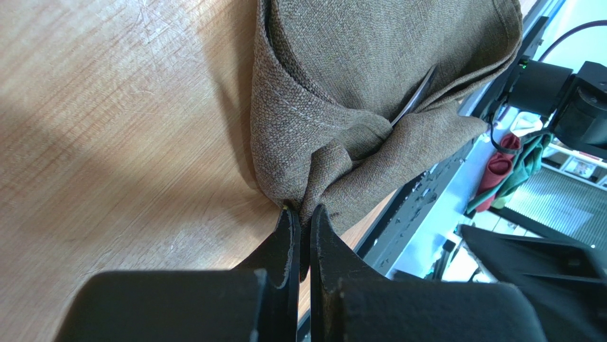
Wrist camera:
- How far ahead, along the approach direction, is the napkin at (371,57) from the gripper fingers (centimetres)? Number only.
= 5.6
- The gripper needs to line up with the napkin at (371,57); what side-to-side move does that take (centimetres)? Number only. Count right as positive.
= +3.0
